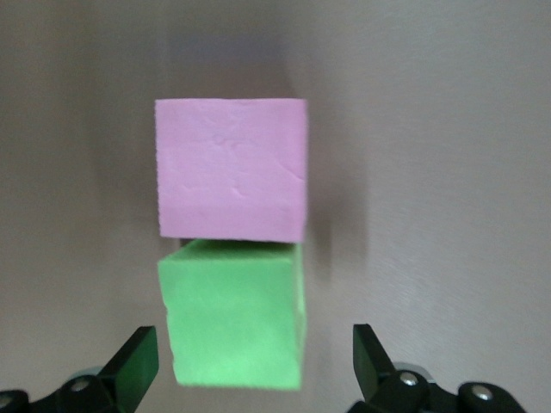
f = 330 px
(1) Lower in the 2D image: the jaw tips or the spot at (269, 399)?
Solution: The spot at (269, 399) is lower in the 2D image.
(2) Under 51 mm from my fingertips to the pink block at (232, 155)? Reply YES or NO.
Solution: NO
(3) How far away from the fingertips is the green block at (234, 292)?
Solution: About 3.7 cm straight-line.
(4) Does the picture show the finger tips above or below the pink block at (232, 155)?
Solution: In the picture, the finger tips are below the pink block at (232, 155).
